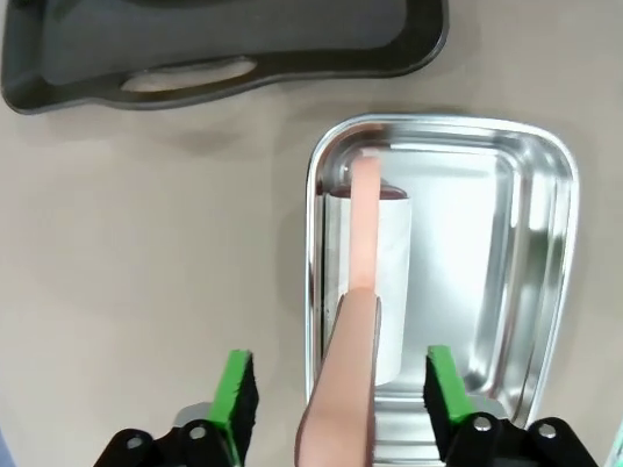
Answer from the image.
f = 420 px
Q1. Estimate the camera's range to the surface at (x=563, y=48).
1. 20.7 centimeters
2. 42.9 centimeters
A1. 1

Q2. what depth is the surface at (x=338, y=6) at
1. 21.5 centimeters
2. 31.9 centimeters
3. 47.2 centimeters
A2. 1

Q3. Which object, the surface at (x=527, y=116) or the surface at (x=33, y=170), has more distance to the camera?
1. the surface at (x=33, y=170)
2. the surface at (x=527, y=116)
A3. 1

Q4. How far from the camera would you say the surface at (x=588, y=137) is?
1. 31.7 centimeters
2. 46.7 centimeters
3. 21.6 centimeters
A4. 3

Q5. Judge whether the surface at (x=485, y=249) lies more than 10 centimeters away from the camera.
1. Yes
2. No
A5. 1

